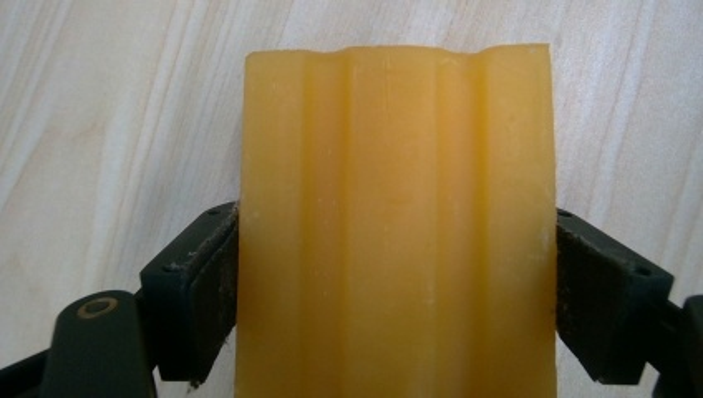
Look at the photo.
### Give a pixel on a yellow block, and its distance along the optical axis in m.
[397, 224], 0.07 metres

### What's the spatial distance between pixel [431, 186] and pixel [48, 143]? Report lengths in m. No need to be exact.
Somewhere around 0.13 metres.

